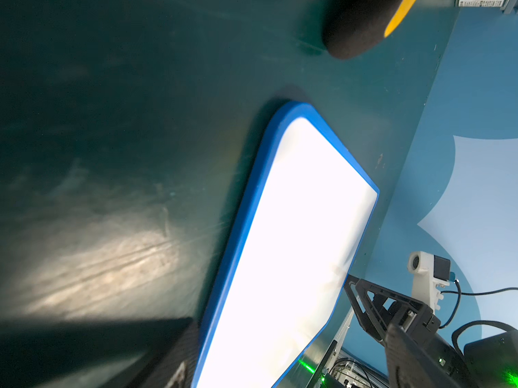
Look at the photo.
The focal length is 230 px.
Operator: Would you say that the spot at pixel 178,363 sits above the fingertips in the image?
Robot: No.
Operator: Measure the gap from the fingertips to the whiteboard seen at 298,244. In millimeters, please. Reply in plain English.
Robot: The straight-line distance between the gripper tips and the whiteboard seen at 298,244 is 62 mm.
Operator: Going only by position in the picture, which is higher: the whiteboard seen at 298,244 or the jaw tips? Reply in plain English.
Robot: The whiteboard seen at 298,244 is higher in the picture.
